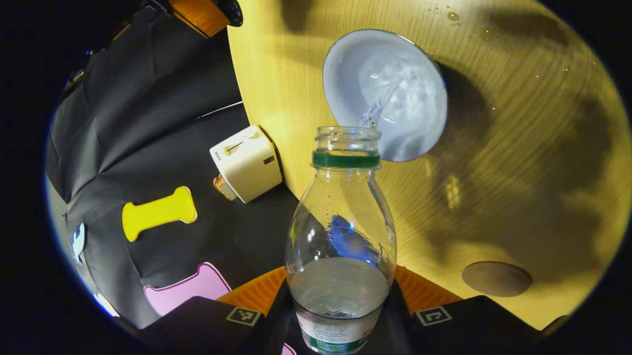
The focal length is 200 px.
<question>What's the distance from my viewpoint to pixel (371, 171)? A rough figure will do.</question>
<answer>Around 8 cm.</answer>
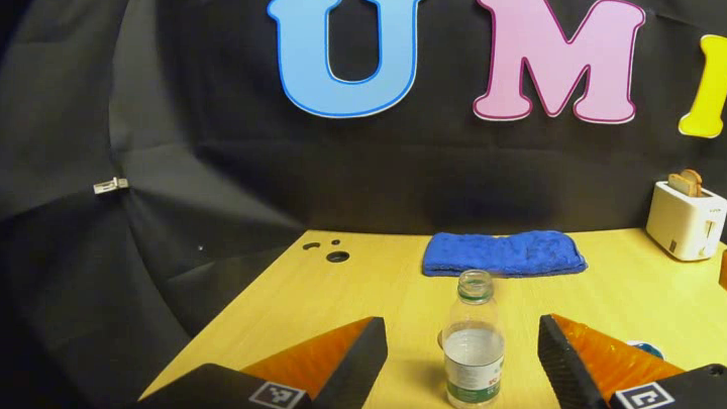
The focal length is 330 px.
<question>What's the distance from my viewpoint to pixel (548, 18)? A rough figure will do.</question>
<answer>Around 43 cm.</answer>
